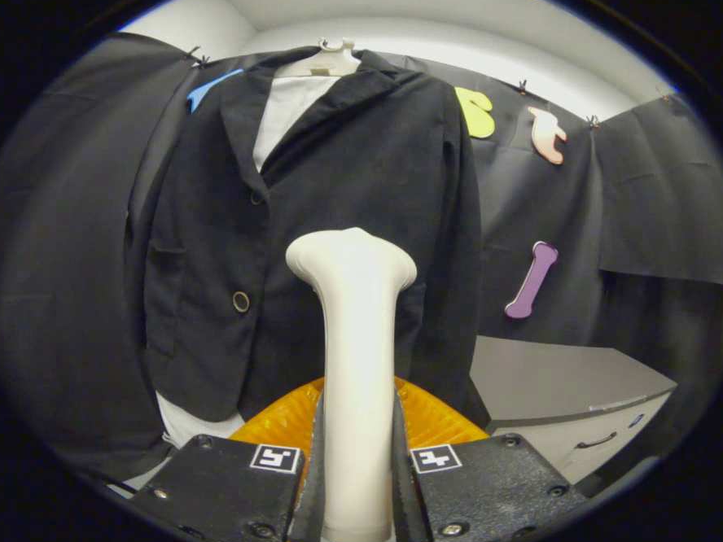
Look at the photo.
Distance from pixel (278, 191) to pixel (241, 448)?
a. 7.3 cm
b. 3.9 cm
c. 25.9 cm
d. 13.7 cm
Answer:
c.
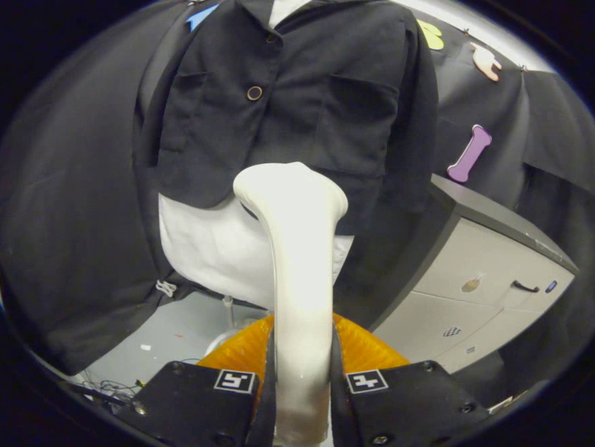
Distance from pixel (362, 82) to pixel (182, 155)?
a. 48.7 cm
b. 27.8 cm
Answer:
b.
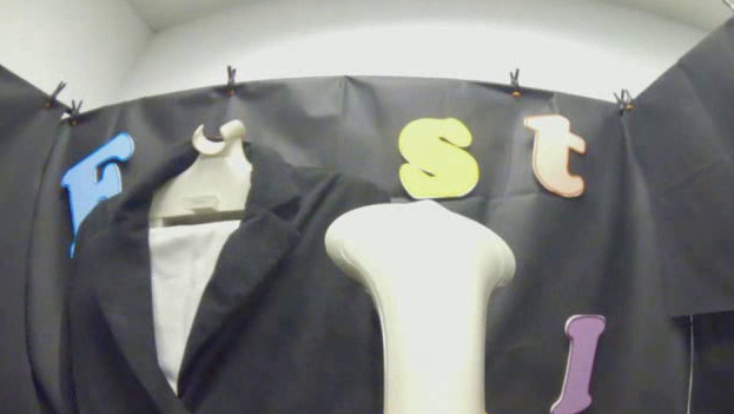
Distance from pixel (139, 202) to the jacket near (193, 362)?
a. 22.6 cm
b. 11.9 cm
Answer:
a.
